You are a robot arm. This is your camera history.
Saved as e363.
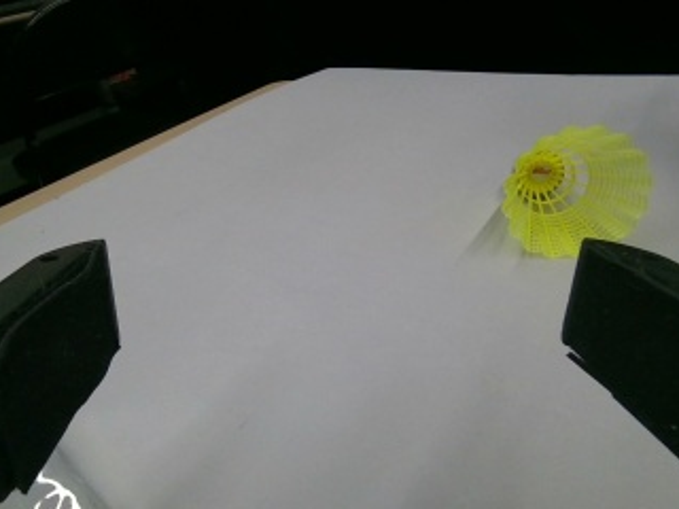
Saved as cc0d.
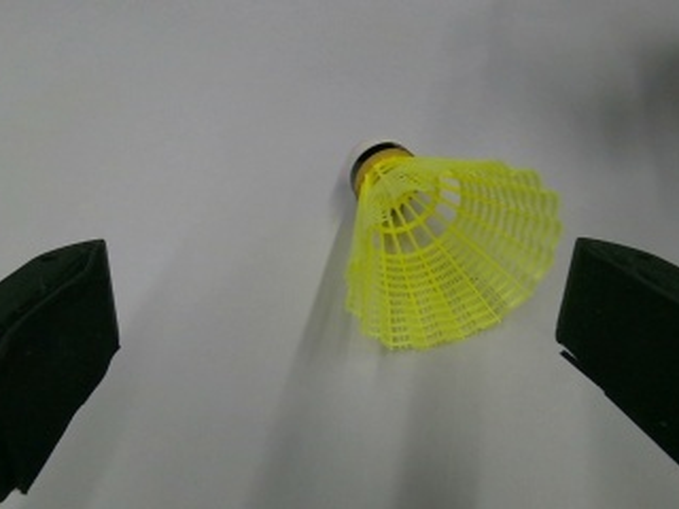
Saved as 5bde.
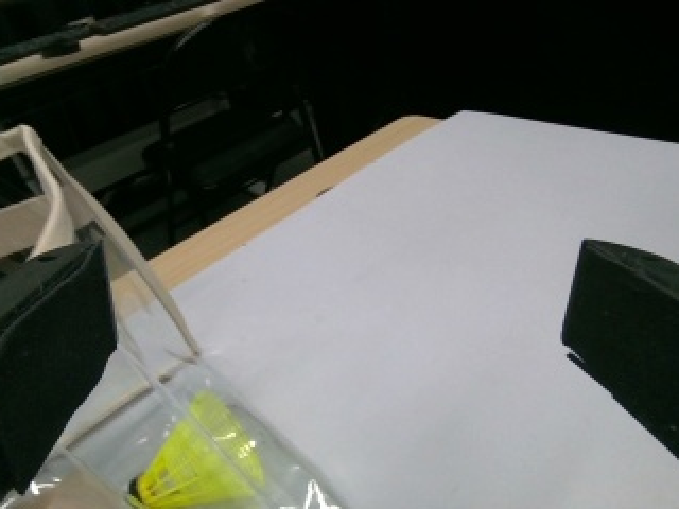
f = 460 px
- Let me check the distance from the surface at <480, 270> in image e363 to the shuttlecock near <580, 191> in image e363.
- ~66 mm.
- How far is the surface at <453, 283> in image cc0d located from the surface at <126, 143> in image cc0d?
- ~169 mm.
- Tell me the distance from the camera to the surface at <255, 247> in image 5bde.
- ~466 mm.
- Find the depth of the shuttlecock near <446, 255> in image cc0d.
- ~171 mm.
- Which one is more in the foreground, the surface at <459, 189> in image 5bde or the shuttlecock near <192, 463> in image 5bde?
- The shuttlecock near <192, 463> in image 5bde.
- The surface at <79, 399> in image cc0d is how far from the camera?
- ~77 mm.
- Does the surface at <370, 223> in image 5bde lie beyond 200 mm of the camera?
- Yes.
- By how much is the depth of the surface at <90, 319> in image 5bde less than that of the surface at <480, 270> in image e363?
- 159 mm.
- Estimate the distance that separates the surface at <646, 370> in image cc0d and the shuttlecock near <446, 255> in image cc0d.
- ~100 mm.
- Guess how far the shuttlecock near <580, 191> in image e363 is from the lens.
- ~244 mm.
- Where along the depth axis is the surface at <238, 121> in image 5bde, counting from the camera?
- ~1410 mm.
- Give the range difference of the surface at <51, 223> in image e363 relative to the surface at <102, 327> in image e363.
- ~245 mm.
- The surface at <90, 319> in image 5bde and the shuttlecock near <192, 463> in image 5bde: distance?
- ~237 mm.
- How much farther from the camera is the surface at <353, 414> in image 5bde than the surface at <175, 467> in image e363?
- 139 mm.
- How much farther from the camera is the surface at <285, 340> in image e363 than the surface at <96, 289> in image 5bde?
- 129 mm.
